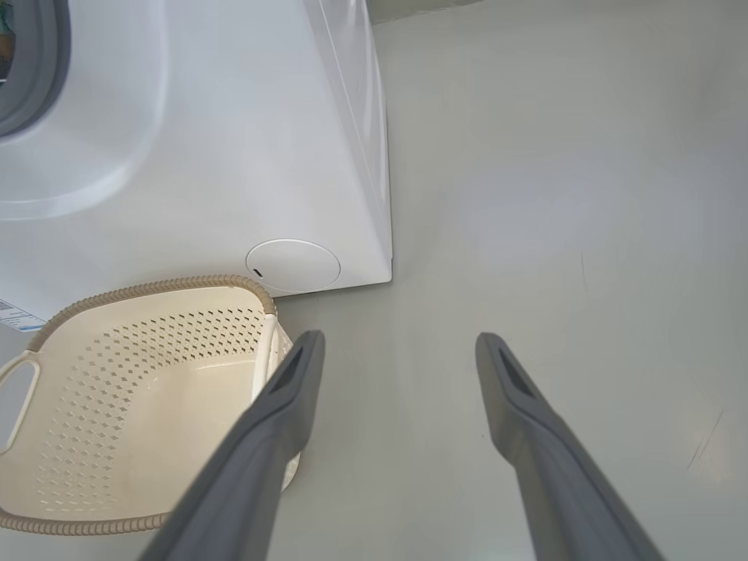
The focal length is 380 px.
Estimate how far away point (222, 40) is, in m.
0.225
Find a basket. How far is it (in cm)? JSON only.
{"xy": [147, 293], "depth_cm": 38.1}
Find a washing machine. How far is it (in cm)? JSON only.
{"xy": [241, 155], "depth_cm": 29.7}
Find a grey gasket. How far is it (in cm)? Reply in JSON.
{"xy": [37, 101], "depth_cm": 26.9}
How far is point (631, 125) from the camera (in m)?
0.528
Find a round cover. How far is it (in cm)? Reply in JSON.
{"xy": [292, 265], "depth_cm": 42.1}
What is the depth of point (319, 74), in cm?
24.5
